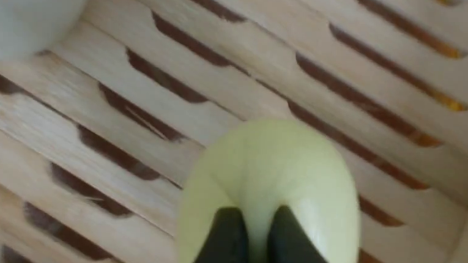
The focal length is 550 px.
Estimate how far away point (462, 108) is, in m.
0.18
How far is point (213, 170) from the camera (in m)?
0.12
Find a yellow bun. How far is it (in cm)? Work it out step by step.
Pixel: (274, 166)
Edge pixels: (182, 198), (358, 203)
Size in the image = √((358 − 182)² + (203 − 198)²) = 176 px
Physical size ≈ 4.1 cm
Depth = focal length × physical size / size in the image = 550 × 4.1 / 176 = 12.8 cm
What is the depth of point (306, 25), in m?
0.18
